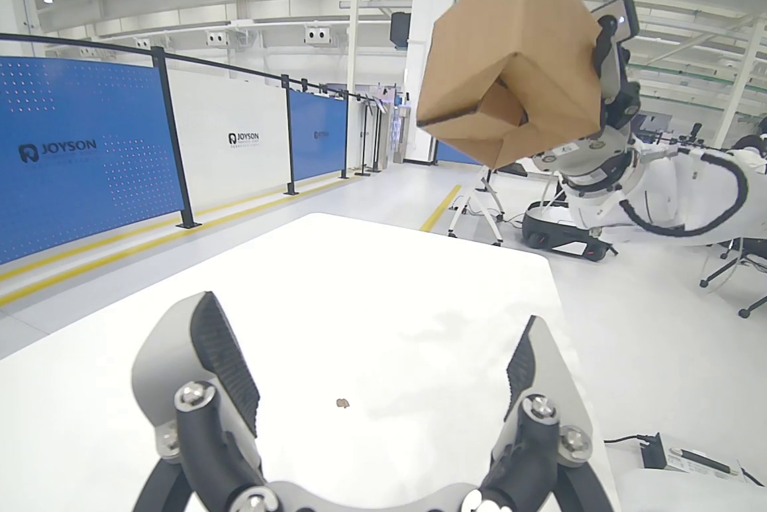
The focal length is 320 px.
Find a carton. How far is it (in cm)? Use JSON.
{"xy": [509, 89], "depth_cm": 17.0}
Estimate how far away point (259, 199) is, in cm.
333.3
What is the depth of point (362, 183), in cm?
456.8
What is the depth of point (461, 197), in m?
4.118
